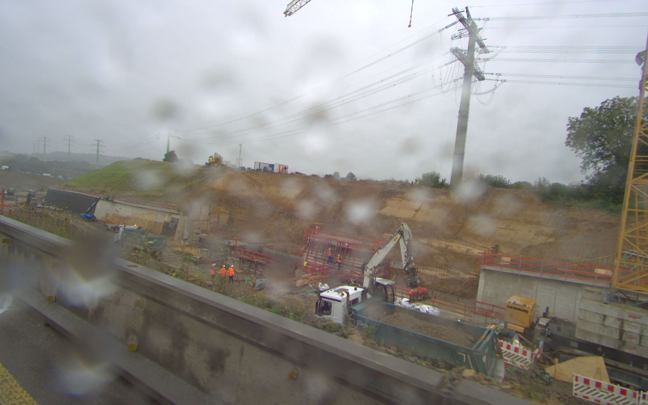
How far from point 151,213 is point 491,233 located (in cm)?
6191

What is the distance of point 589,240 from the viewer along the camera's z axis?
102 feet

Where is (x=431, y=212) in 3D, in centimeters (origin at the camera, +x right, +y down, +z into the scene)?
(1824, 18, 5730)

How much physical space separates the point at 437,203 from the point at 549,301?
32.8 meters

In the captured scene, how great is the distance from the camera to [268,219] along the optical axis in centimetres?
6661

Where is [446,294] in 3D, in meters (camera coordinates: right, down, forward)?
(12.20, 8.09, 33.73)

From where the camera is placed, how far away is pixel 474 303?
106ft

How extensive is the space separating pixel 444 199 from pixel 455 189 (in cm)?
1520

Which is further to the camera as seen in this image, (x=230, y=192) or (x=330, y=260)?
(x=230, y=192)

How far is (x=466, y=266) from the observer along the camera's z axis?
4394cm

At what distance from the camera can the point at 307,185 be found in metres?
73.6

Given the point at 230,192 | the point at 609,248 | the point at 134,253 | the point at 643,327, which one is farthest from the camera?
the point at 230,192

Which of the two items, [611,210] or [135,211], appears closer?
[611,210]

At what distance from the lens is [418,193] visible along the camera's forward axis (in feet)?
206

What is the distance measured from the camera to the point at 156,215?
65171 millimetres

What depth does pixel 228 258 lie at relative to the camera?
47589 millimetres

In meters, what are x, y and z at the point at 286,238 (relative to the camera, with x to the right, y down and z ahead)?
(-6.81, 4.60, 58.63)

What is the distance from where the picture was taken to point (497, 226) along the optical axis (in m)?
49.9

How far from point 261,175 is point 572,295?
65.5 m

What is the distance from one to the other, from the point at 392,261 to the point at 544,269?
19727mm

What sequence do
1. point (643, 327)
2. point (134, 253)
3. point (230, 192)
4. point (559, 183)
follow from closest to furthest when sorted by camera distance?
point (643, 327)
point (134, 253)
point (559, 183)
point (230, 192)

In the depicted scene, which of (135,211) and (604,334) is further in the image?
(135,211)

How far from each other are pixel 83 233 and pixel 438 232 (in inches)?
2077
